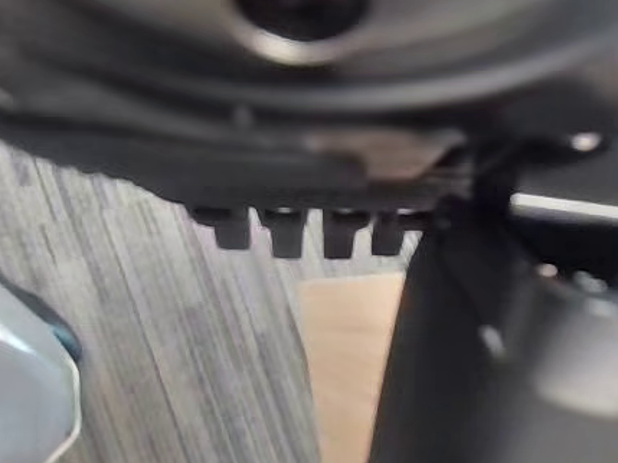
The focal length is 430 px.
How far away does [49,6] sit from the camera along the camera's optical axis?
44 millimetres

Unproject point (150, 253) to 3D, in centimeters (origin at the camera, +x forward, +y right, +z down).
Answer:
(53.6, -19.4, 2.8)

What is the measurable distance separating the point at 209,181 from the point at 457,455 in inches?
1.98

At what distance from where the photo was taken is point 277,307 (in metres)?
0.587

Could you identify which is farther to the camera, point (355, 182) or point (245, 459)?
point (245, 459)

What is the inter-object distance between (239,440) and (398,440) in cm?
57.2

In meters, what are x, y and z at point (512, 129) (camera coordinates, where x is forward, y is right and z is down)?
(0.052, 0.025, -0.012)

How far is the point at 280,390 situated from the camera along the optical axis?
23.01 inches

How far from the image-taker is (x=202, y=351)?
55.3 centimetres

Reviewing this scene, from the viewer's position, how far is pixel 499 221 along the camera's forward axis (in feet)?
0.177

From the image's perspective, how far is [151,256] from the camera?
53.7 centimetres

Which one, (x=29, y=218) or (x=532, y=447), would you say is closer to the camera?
(x=532, y=447)

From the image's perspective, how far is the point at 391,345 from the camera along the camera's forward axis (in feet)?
0.223

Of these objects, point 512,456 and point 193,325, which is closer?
point 512,456

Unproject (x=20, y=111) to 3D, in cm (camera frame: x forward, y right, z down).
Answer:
(4.9, -3.1, -1.3)

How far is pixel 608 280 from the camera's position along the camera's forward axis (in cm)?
5.3

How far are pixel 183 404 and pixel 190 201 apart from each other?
1.754ft

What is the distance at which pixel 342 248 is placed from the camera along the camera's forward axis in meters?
0.129

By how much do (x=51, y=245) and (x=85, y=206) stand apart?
56 millimetres

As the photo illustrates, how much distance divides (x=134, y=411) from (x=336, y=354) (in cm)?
25.6

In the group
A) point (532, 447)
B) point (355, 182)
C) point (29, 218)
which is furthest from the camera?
point (29, 218)

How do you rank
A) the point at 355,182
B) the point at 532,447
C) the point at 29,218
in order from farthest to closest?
the point at 29,218 → the point at 355,182 → the point at 532,447
